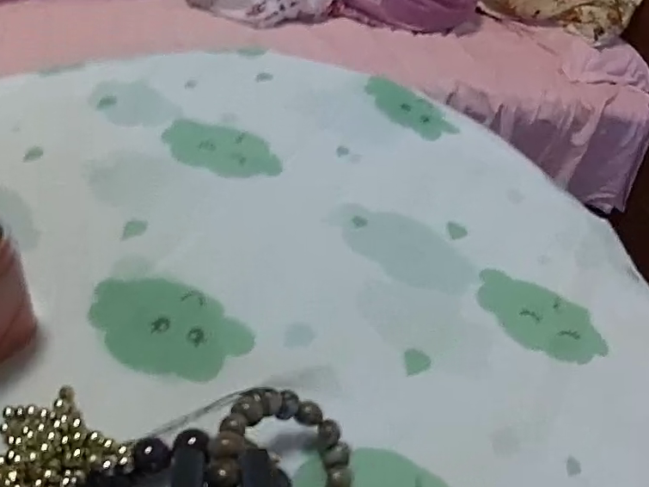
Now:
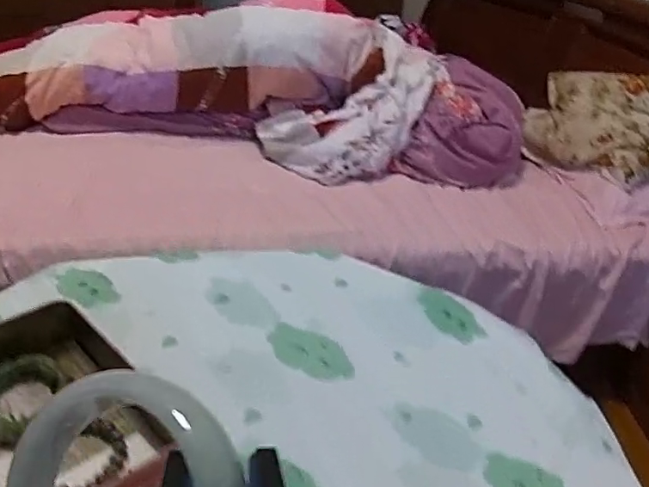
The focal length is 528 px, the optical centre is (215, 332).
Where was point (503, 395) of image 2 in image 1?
[491, 201]
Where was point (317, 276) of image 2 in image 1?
[234, 72]
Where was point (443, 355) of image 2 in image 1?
[406, 151]
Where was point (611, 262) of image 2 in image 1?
[584, 116]
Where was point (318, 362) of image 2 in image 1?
[231, 159]
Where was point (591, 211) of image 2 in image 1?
[559, 64]
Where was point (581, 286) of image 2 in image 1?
[552, 139]
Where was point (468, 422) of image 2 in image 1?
[447, 231]
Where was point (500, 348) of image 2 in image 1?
[481, 147]
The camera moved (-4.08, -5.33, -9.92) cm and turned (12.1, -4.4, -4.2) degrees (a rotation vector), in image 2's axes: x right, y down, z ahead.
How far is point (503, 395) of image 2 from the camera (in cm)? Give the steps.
Match in image 1: (491, 201)
Lens distortion: too large to triangulate
Depth by eye ≈ 34.8 cm
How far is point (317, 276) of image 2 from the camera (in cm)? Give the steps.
Match in image 1: (234, 72)
Lens distortion: too large to triangulate
Depth by eye ≈ 45.4 cm
